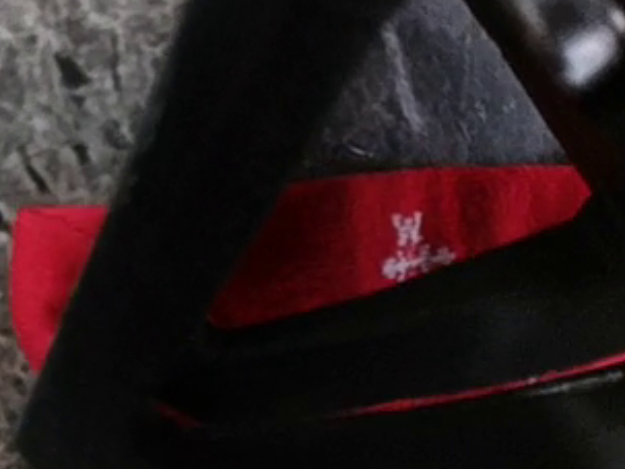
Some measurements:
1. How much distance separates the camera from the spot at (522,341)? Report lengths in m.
0.072 meters
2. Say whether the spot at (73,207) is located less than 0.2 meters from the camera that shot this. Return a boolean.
True
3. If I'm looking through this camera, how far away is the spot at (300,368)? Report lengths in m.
0.075 meters
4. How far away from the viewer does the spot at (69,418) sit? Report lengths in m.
0.063 meters
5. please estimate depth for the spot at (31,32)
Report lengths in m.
0.078 meters
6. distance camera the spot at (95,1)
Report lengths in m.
0.082 meters
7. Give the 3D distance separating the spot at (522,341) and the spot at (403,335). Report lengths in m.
0.013 meters
